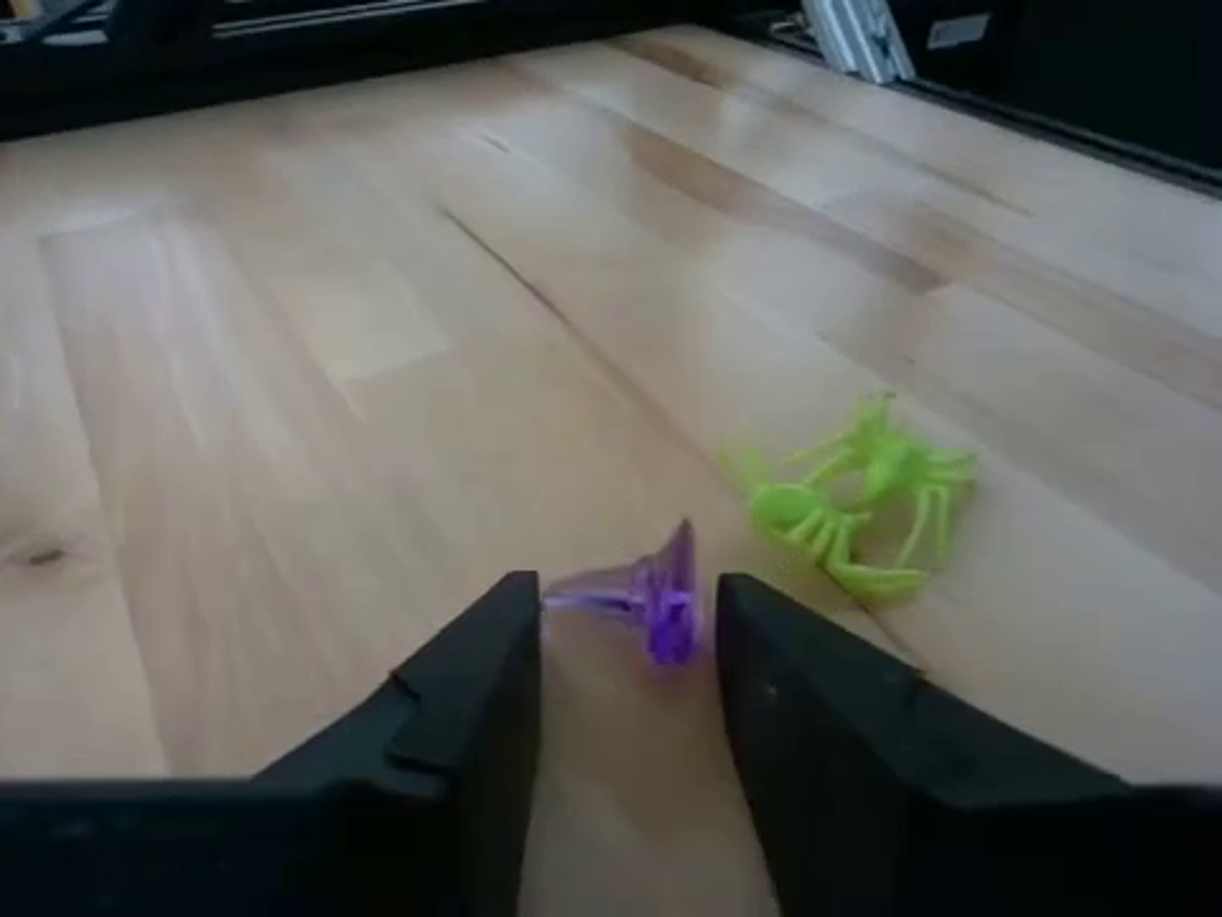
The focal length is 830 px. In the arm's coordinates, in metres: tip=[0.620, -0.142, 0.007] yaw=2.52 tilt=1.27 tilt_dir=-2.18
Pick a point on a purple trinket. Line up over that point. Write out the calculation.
Purple trinket: at (642, 602)
Spot straight below the gripper: (633, 623)
Gap right in the image ≈ 0.001 m
Gap up in the image ≈ 0.003 m
Image right, in the arm's axes = (cos(yaw), sin(yaw)) = (cos(2.52), sin(2.52)) = (-0.813, 0.582)
Image up, in the arm's axes = (-sin(yaw), cos(yaw)) = (-0.582, -0.813)
Move = gap right × image right + gap up × image up = 0.001 × (-0.813, 0.582) + 0.003 × (-0.582, -0.813) = (-0.003, -0.002) m
Target = tip + move = (0.620, -0.142) + (-0.003, -0.002) = (0.617, -0.144) m
Distance to move = √((-0.003)² + (-0.002)²) = 0.004 m
Lined up before moving (within 0.02 m)? 0.004 < 0.02, so yes
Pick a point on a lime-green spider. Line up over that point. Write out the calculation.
Lime-green spider: at (889, 464)
Spot straight below the gripper: (633, 623)
Gap right in the image ≈ 0.041 m
Gap up in the image ≈ 0.026 m
Image right, in the arm's axes = (cos(yaw), sin(yaw)) = (cos(2.52), sin(2.52)) = (-0.813, 0.582)
Image up, in the arm's axes = (-sin(yaw), cos(yaw)) = (-0.582, -0.813)
Move = gap right × image right + gap up × image up = 0.041 × (-0.813, 0.582) + 0.026 × (-0.582, -0.813) = (-0.048, 0.003) m
Target = tip + move = (0.620, -0.142) + (-0.048, 0.003) = (0.572, -0.139) m
Distance to move = √((-0.048)² + 0.003²) = 0.048 m
Lined up before moving (within 0.02 m)? 0.048 ≥ 0.02, so no
